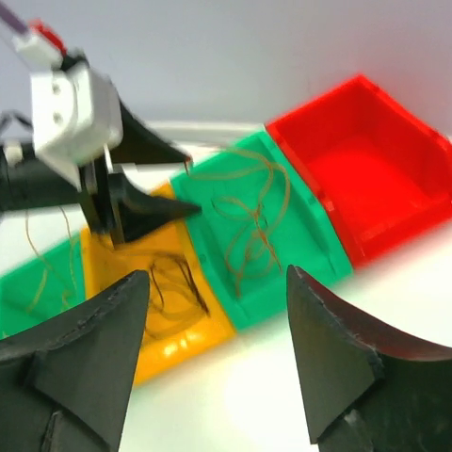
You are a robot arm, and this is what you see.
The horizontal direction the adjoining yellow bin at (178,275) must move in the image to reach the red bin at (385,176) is right.
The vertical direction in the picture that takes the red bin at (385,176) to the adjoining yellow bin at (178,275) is down.
